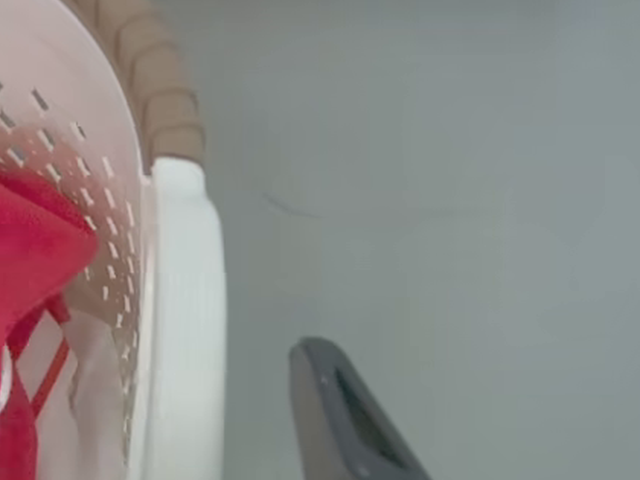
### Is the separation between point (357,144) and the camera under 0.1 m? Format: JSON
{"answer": false}

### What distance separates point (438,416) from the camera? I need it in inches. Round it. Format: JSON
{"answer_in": 11}

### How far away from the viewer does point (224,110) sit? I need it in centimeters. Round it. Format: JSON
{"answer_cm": 31}

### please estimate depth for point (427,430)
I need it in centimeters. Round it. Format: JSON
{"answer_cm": 28}

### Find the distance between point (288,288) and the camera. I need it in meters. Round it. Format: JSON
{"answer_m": 0.29}

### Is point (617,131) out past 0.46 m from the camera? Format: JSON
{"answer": false}

